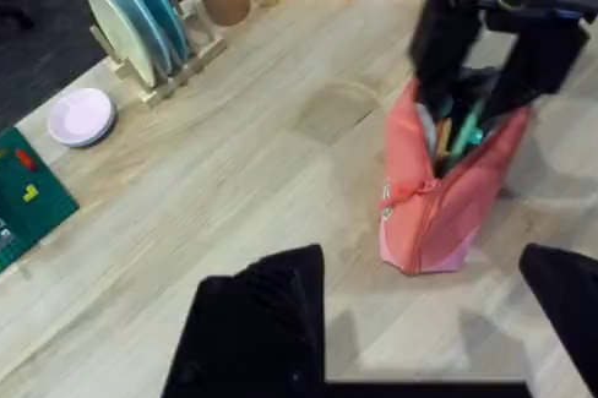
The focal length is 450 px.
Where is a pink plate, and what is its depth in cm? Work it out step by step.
Location: (81, 118)
Edges: (58, 140), (104, 94)
Apparent span = √((104 - 58)² + (140 - 94)²) = 65 px
Physical span ≈ 7.8 cm
Distance from the camera = focal length · physical span / apparent span = 450 · 7.8 / 65 = 54.0 cm
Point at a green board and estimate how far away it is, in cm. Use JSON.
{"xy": [32, 218], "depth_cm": 50.2}
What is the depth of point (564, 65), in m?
0.340
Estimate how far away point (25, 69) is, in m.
1.786
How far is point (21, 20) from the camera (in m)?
1.826
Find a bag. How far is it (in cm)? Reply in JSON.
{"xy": [435, 208], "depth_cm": 35.9}
